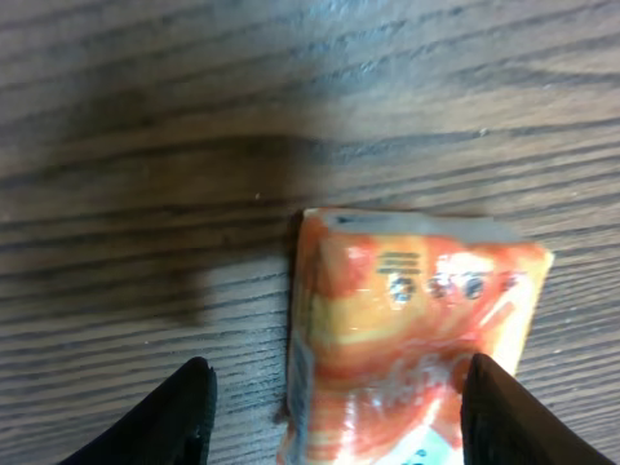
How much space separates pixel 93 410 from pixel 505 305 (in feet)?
0.361

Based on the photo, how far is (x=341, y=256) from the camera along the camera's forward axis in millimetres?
86

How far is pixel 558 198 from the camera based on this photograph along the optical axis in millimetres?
111

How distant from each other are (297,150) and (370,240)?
0.029 m

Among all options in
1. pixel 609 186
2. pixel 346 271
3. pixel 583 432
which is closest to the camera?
pixel 346 271

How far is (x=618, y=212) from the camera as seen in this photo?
11.4 cm

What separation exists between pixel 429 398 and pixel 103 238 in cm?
8.6

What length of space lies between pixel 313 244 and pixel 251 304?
0.096 ft

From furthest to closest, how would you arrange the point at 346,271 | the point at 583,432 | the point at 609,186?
the point at 583,432 > the point at 609,186 > the point at 346,271

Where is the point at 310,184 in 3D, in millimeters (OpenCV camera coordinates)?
(0, -12, 103)

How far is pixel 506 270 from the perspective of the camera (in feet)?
0.295

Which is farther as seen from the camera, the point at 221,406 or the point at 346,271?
the point at 221,406

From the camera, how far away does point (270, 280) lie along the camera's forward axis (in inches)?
4.32

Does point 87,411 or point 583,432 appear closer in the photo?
point 87,411

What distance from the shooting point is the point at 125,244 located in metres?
0.103

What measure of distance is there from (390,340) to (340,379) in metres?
0.015

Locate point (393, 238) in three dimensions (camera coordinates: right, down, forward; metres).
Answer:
(0.018, 0.001, 0.088)

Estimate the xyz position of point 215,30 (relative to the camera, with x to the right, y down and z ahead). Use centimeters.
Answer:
(-2.0, -4.3, 9.0)

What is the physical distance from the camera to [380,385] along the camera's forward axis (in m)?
0.095

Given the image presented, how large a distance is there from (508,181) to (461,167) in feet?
0.046

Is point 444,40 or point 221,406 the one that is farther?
point 221,406

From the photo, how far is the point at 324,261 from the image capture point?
3.48 inches

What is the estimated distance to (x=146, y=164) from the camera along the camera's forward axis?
97mm
